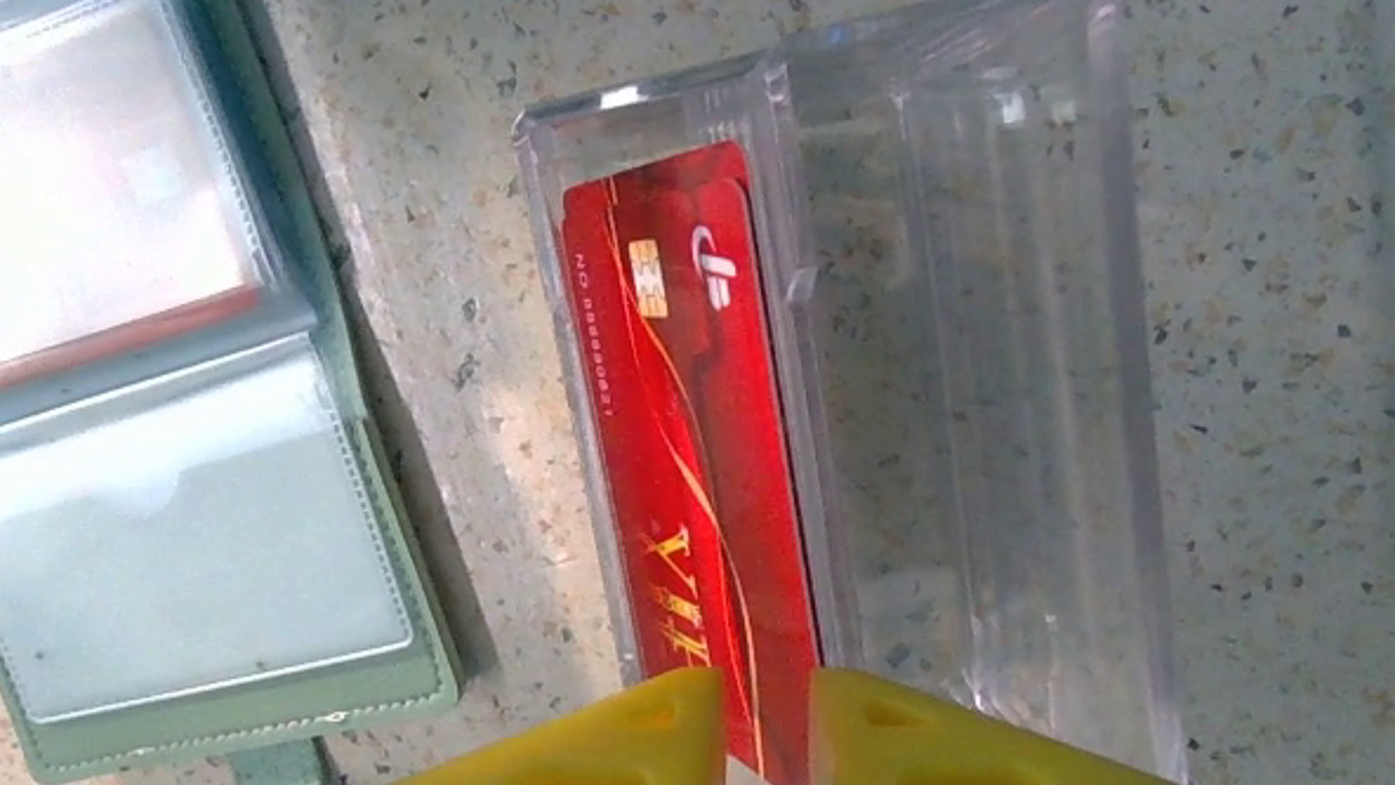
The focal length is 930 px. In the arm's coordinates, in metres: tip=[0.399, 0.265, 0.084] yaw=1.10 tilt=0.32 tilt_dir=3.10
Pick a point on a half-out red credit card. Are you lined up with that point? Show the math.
Half-out red credit card: pixel (658, 236)
Where the gripper would land: (790, 616)
Gap right in the picture: about -0.018 m
Gap up in the picture: about 0.047 m
Picture right, in the arm's axes = (cos(yaw), sin(yaw)) = (cos(1.10), sin(1.10)) = (0.454, 0.891)
Picture up, in the arm's axes = (-sin(yaw), cos(yaw)) = (-0.891, 0.454)
Move = gap right * picture right + gap up * picture up = -0.018 * (0.454, 0.891) + 0.047 * (-0.891, 0.454) = (-0.050, 0.005) m
Goal = tip + move = (0.399, 0.265) + (-0.050, 0.005) = (0.349, 0.270) m
Distance to move = sqrt((-0.050)^2 + 0.005^2) = 0.050 m
Lined up (within 0.02 m)? 0.050 >= 0.02, so no
